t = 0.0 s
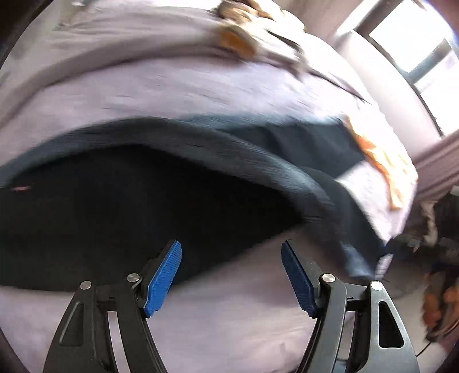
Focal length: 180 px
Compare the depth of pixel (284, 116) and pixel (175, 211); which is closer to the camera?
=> pixel (175, 211)
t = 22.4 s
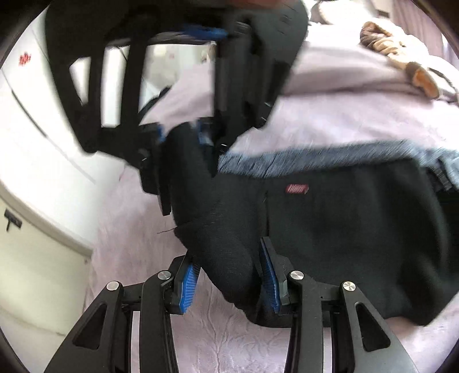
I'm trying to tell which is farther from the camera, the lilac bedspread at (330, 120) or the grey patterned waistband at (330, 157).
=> lilac bedspread
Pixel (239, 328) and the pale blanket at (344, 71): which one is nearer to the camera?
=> pixel (239, 328)
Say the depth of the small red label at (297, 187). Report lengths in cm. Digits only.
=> 20.4
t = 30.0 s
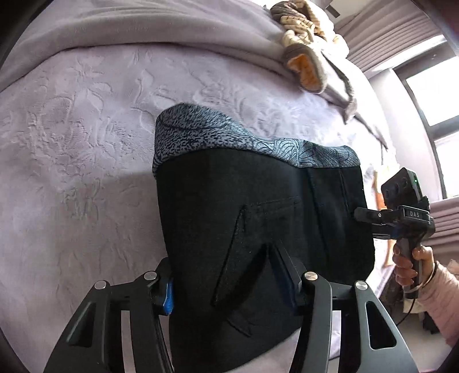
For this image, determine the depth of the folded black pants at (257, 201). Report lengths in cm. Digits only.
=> 13.3
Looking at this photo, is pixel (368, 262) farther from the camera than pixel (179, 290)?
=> yep
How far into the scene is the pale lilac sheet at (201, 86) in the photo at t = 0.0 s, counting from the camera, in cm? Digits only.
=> 24.9
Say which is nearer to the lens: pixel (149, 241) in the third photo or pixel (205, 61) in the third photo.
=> pixel (149, 241) in the third photo
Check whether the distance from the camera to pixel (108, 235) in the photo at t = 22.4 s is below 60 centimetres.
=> yep
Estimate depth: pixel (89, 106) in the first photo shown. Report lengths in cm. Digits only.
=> 19.1
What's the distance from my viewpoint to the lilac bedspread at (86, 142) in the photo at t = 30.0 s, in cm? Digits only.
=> 12.9
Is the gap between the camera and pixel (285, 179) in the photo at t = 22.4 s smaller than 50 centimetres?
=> yep
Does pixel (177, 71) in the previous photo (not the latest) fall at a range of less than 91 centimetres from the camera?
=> nope
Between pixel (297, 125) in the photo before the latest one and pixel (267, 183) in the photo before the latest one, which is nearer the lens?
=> pixel (267, 183) in the photo before the latest one
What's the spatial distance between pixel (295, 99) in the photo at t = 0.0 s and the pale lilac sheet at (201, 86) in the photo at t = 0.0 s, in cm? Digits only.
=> 19.4
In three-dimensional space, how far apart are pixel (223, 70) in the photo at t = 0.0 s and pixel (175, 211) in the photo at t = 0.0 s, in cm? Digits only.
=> 27.6
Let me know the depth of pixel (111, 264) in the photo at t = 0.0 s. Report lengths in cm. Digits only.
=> 14.6
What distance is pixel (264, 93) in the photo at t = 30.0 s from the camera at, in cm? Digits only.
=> 25.2
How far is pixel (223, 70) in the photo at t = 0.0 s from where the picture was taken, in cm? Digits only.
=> 28.0
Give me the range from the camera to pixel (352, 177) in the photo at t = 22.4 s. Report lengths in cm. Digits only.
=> 18.7
